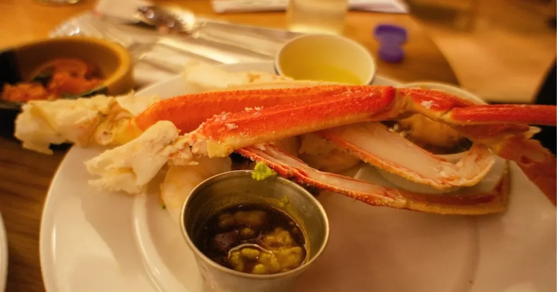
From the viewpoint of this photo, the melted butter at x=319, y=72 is 386mm away.
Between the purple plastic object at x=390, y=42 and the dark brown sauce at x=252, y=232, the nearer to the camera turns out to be the dark brown sauce.
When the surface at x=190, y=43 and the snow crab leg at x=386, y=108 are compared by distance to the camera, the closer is the snow crab leg at x=386, y=108.
